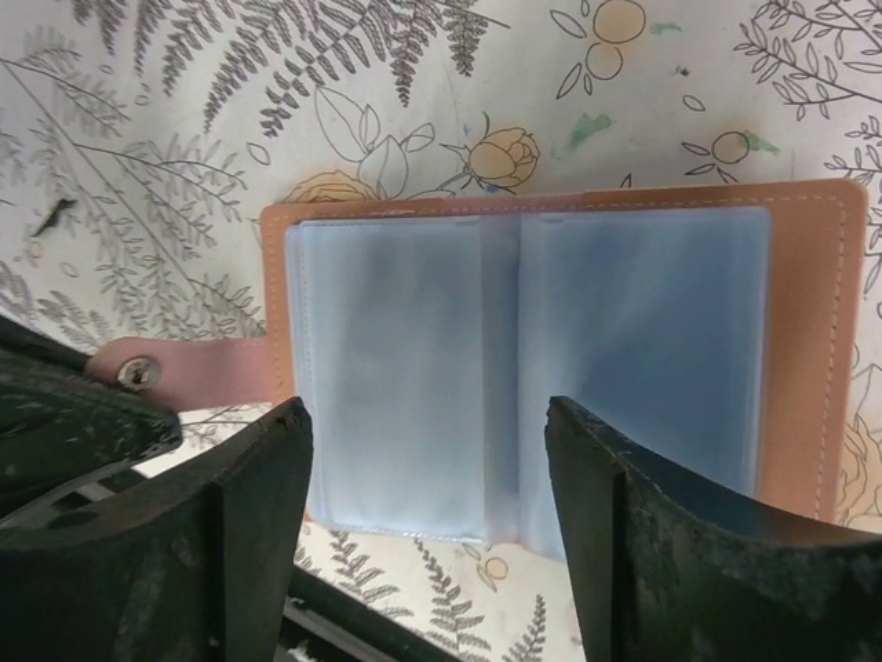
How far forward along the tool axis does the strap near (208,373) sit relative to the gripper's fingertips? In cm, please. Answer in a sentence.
Projected onto the approach axis, the distance from the fingertips to the strap near (208,373) comes to 2.2 cm.
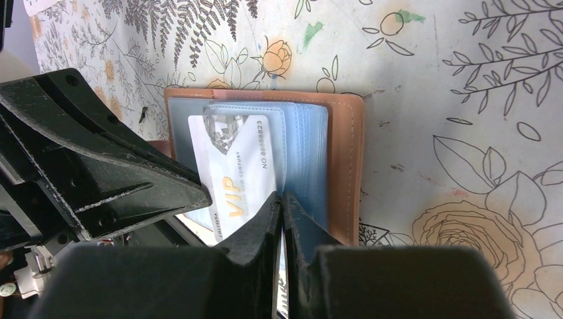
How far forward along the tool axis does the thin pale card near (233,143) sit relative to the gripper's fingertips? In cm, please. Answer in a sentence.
Projected onto the approach axis, the distance from the fingertips to the thin pale card near (233,143) comes to 2.7 cm.
